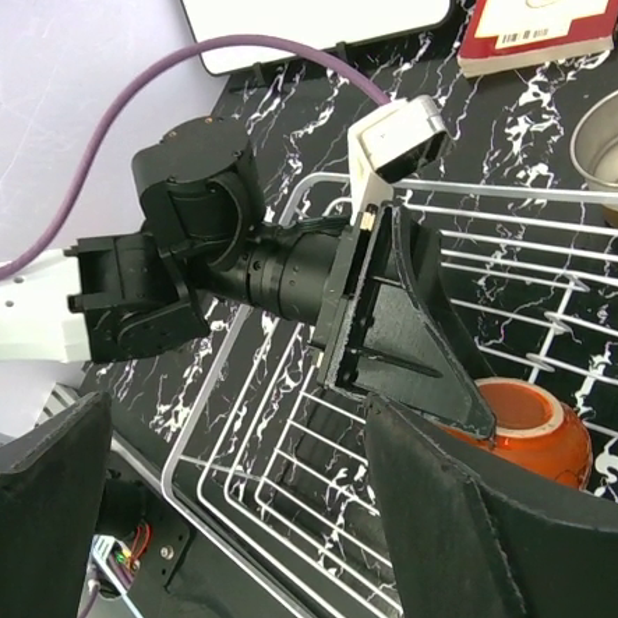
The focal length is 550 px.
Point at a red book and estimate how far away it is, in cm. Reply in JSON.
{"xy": [518, 29], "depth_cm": 50.2}
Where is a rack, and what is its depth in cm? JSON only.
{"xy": [567, 300], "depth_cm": 41.0}
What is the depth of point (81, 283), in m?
0.341
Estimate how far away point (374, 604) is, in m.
0.427
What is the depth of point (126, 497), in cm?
60.7
